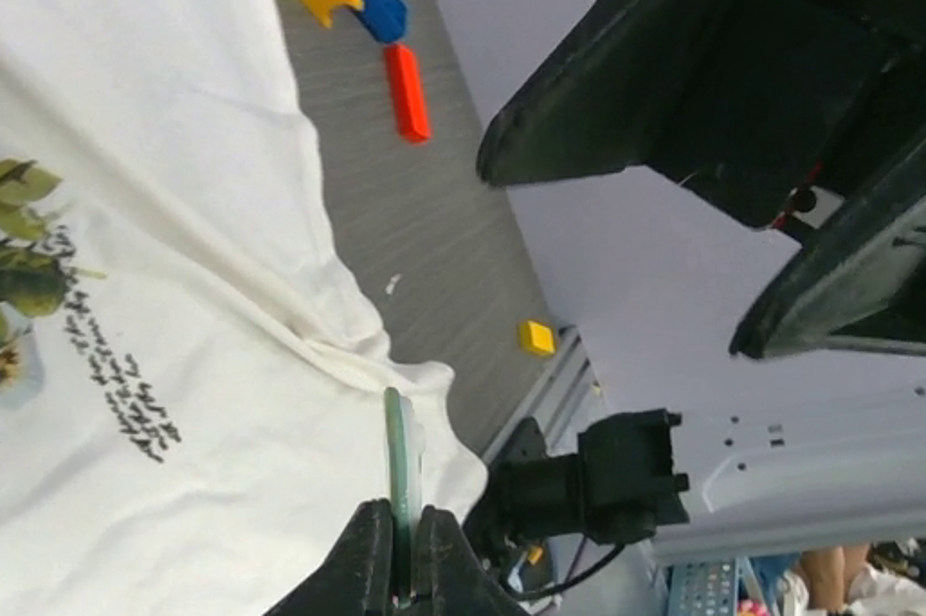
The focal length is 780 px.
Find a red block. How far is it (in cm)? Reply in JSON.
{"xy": [404, 78], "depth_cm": 62.6}
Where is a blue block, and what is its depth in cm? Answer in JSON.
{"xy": [388, 29], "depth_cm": 61.5}
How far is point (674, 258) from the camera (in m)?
0.793
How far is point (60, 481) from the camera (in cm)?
31.1
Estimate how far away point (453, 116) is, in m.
0.723
